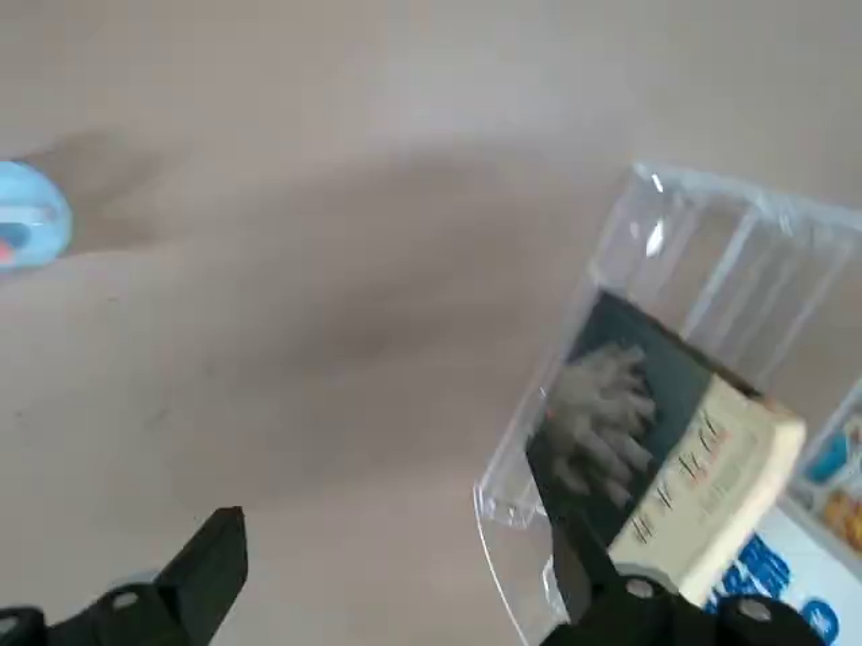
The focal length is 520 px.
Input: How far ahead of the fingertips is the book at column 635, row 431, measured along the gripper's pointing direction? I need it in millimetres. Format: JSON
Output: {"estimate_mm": 163}
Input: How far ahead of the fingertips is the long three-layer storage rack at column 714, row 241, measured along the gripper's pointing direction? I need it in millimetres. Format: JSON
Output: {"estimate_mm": 259}
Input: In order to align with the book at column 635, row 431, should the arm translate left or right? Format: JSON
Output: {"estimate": "right"}
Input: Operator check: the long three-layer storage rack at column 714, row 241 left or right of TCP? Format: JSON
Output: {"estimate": "right"}
